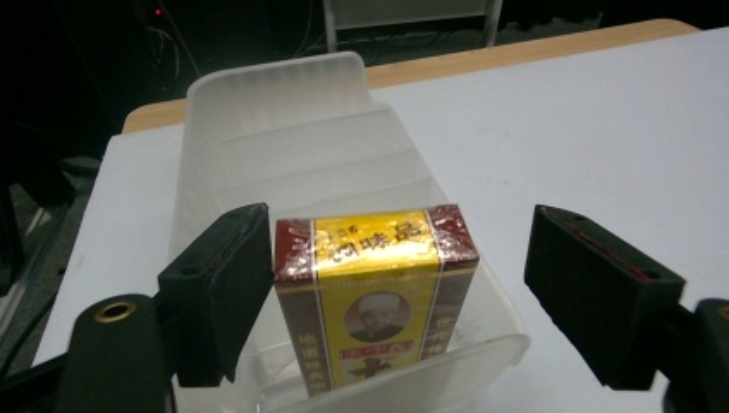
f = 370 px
depth to the spot at pixel <189, 289>: 6.6 centimetres.
